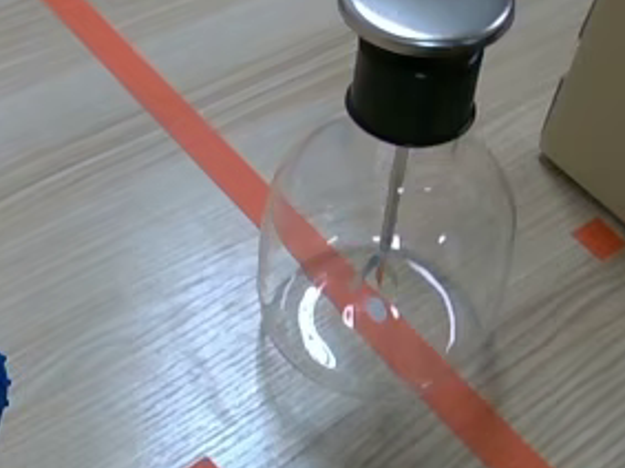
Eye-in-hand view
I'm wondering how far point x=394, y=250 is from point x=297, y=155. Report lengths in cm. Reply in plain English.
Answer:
The direct distance between point x=297, y=155 and point x=394, y=250 works out to 5 centimetres.
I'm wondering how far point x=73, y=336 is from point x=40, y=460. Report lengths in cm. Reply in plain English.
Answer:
The direct distance between point x=40, y=460 and point x=73, y=336 works out to 6 centimetres.
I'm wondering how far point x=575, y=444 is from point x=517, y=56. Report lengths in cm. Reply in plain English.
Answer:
The direct distance between point x=517, y=56 and point x=575, y=444 works out to 24 centimetres.
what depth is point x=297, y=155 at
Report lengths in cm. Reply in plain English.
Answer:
From where the picture was taken, point x=297, y=155 is about 31 centimetres away.
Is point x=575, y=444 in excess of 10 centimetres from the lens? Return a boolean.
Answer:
True
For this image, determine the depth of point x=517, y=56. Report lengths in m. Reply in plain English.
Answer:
The z-distance from the camera to point x=517, y=56 is 0.49 metres.
